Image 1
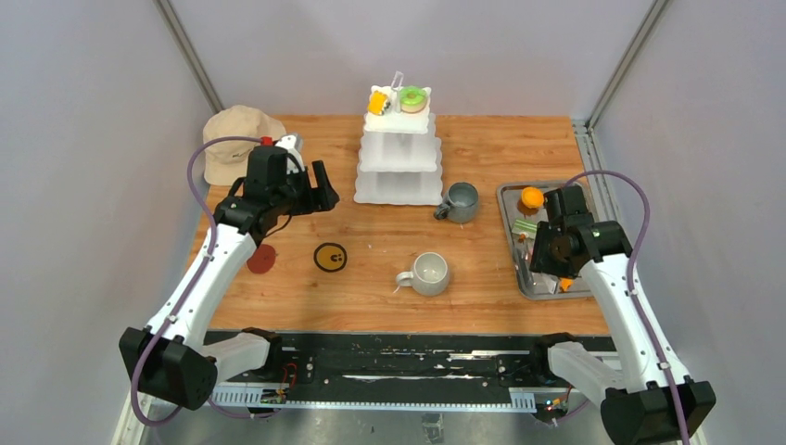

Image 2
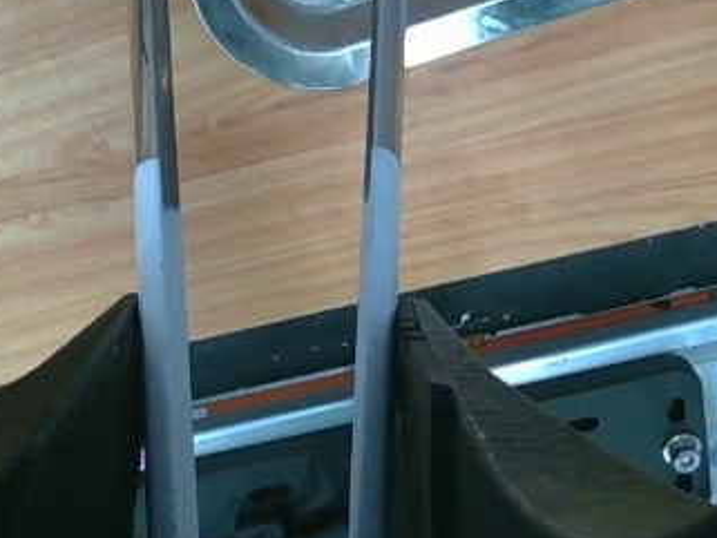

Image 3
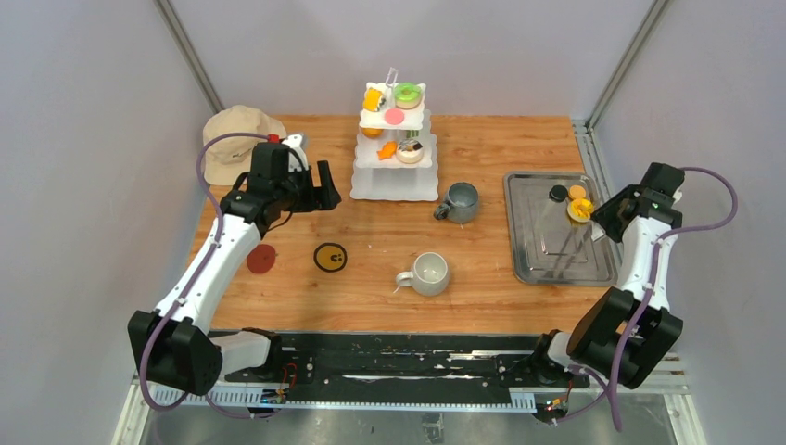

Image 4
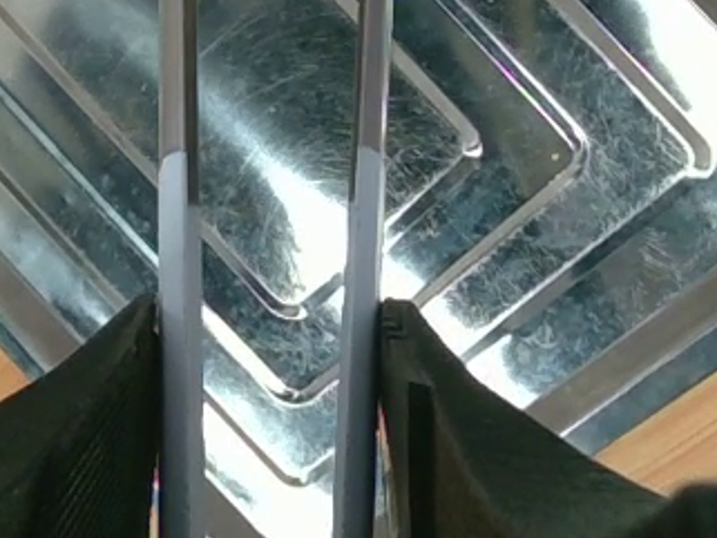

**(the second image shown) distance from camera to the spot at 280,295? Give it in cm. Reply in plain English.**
The distance from the camera to the spot at 280,295 is 31.8 centimeters.

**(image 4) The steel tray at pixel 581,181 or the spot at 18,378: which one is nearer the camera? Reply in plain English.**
Depth-wise, of the steel tray at pixel 581,181 and the spot at 18,378, the nearer is the steel tray at pixel 581,181.

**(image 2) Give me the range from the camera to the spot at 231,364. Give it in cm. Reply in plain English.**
The camera is separated from the spot at 231,364 by 34.0 centimeters.

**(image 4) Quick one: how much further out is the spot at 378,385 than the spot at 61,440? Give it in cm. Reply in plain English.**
The depth gap between the spot at 61,440 and the farther spot at 378,385 is 5.3 centimeters.

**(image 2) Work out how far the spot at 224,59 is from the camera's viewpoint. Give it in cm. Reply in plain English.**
The spot at 224,59 sits 27.6 centimeters from the camera.

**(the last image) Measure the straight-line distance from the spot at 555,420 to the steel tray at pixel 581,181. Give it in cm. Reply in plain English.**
From the spot at 555,420 to the steel tray at pixel 581,181 it is 7.3 centimeters.

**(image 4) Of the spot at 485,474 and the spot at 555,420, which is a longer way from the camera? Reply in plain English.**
Of the spot at 485,474 and the spot at 555,420, the more remote from the camera is the spot at 555,420.

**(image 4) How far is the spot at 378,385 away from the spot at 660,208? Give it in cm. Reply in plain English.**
The actual distance between the spot at 378,385 and the spot at 660,208 is close to 15.5 centimeters.

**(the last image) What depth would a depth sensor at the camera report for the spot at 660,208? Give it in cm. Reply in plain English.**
The depth of the spot at 660,208 is 27.1 centimeters.

